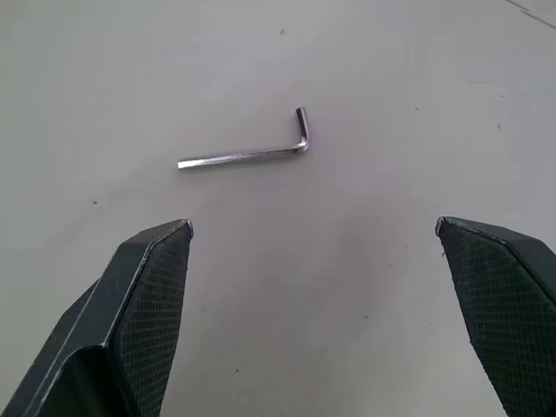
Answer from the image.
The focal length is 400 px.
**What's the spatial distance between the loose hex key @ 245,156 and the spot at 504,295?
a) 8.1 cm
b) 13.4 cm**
b)

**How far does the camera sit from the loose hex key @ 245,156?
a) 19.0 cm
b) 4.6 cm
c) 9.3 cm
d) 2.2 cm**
a)

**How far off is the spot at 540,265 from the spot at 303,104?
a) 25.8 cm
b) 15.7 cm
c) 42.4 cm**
b)

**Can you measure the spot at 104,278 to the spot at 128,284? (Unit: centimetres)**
0.5 cm.

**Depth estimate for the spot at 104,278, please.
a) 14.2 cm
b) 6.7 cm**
b)

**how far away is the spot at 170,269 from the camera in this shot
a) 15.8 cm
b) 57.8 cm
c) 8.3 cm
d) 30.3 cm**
c)

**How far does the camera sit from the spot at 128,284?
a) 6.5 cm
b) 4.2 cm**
a)

